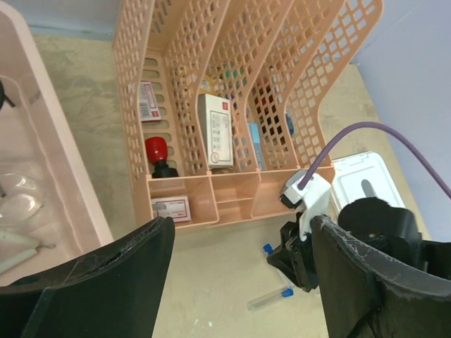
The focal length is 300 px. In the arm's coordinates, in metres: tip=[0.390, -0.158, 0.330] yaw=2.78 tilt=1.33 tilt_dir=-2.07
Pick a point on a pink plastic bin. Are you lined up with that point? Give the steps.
Pink plastic bin: pixel (25, 137)
Spot straight below the gripper: (130, 282)
Gap right in the picture ≈ -0.159 m
Gap up in the picture ≈ 0.163 m
Picture right, in the arm's axes = (cos(yaw), sin(yaw)) = (cos(2.78), sin(2.78)) = (-0.935, 0.354)
Picture up, in the arm's axes = (-sin(yaw), cos(yaw)) = (-0.354, -0.935)
Move = gap right · picture right + gap up · picture up = -0.159 · (-0.935, 0.354) + 0.163 · (-0.354, -0.935) = (0.091, -0.209) m
Goal = tip + move = (0.390, -0.158) + (0.091, -0.209) = (0.481, -0.367) m
Length of the move = √(0.091² + (-0.209)²) = 0.228 m
Lined up (within 0.02 m)? 0.228 ≥ 0.02, so no
